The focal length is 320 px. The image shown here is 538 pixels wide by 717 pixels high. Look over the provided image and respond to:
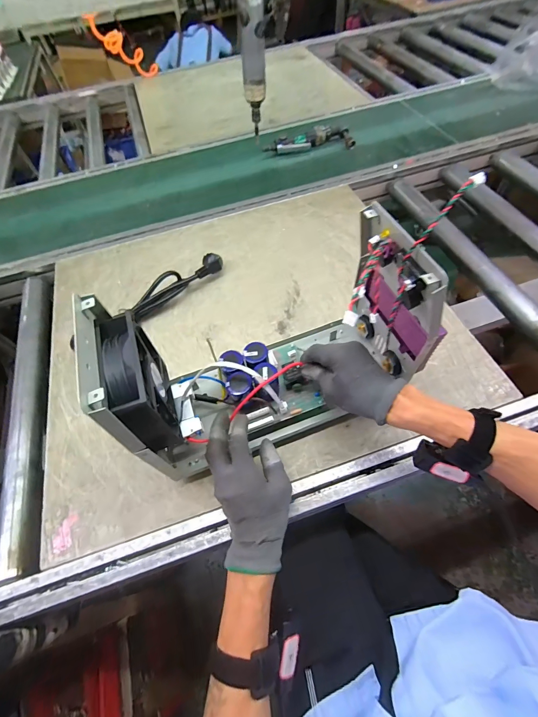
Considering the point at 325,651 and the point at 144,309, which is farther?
the point at 144,309

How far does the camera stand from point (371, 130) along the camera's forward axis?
36.10 inches

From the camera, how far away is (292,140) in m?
0.861

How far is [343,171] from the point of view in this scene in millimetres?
822

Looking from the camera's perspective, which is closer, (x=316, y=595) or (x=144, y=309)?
(x=316, y=595)

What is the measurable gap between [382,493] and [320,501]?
814 mm

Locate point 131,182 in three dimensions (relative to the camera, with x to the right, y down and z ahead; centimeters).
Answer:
(-37.4, -47.8, 86.9)

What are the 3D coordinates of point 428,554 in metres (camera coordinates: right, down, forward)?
(0.531, 0.651, 1.062)

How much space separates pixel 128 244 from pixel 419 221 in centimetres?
67.9

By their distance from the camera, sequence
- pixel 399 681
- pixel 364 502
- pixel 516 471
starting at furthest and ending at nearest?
1. pixel 364 502
2. pixel 399 681
3. pixel 516 471

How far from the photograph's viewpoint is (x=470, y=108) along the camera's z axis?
2.999 feet

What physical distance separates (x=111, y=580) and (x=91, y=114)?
1434 millimetres

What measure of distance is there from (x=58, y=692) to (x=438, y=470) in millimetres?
793

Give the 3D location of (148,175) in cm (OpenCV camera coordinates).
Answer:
(-33.7, -51.0, 89.1)

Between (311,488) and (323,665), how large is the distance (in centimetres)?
22.0

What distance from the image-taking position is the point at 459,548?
1058 mm

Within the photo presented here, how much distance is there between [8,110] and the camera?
126.1cm

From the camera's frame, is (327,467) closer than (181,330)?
Yes

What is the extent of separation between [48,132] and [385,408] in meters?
1.489

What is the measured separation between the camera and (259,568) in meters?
0.345

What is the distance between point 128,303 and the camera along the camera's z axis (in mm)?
644

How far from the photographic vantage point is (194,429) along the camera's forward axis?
419 millimetres

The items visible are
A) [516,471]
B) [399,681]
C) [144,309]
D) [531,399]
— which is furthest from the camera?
[144,309]
